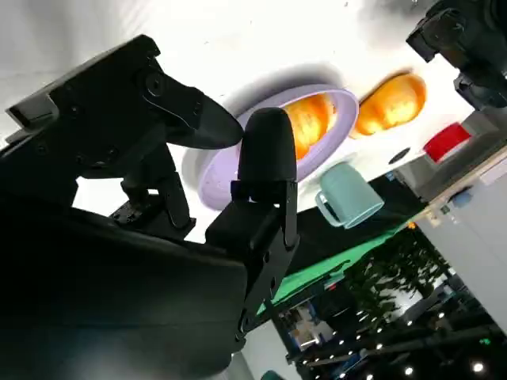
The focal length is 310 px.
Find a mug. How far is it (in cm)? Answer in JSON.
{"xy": [352, 199], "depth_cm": 50.6}
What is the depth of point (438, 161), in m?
0.739
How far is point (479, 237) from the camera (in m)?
2.207
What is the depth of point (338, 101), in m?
0.317
